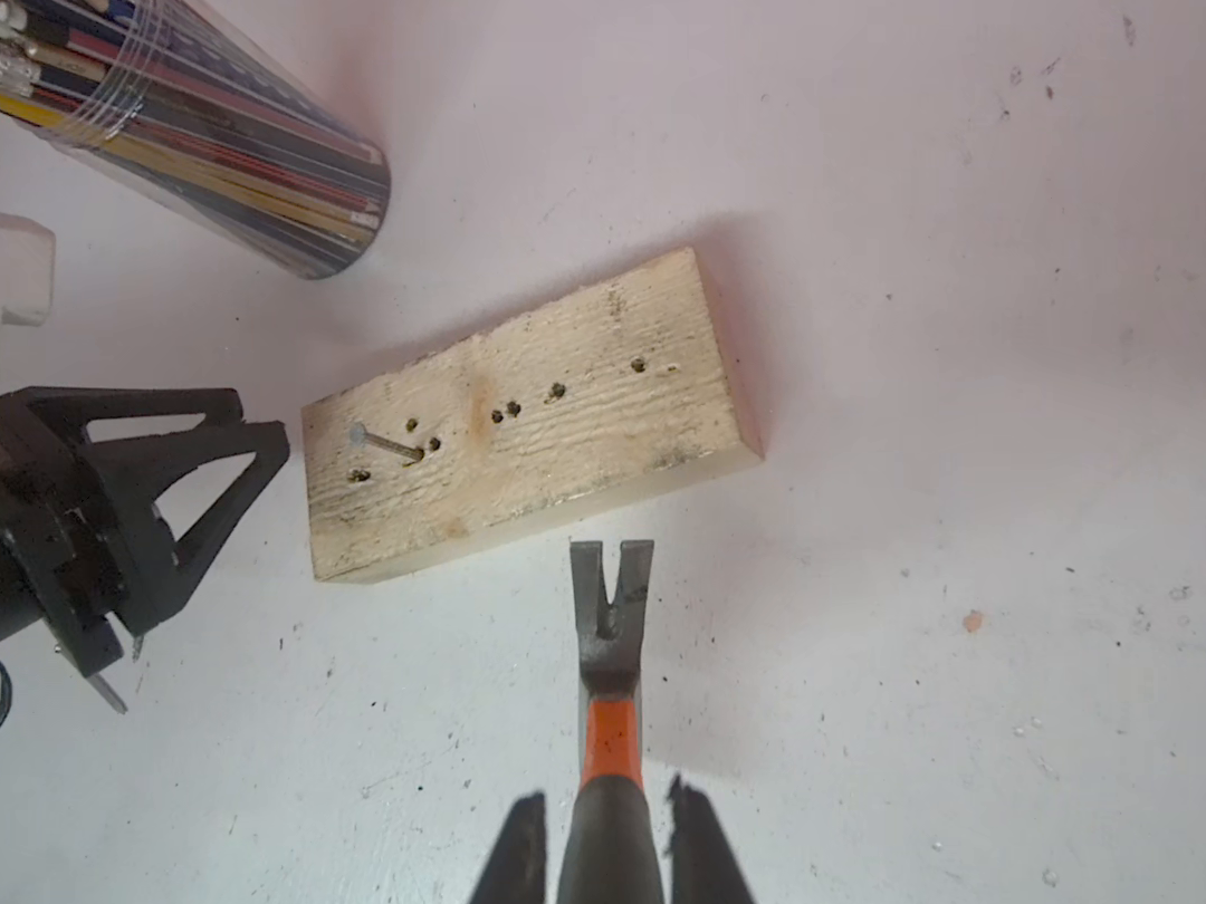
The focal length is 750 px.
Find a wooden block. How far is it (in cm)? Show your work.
Position in the image: (575, 411)
Edges: (479, 333), (542, 529)
Size in the image = √((542 − 479)² + (529 − 333)²) = 206 px
Real size ≈ 8.4 cm
Distance = focal length × real size / size in the image = 750 × 8.4 / 206 = 30.6 cm
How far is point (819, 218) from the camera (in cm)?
32.3
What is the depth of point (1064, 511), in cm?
26.5
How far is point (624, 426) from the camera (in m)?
0.295
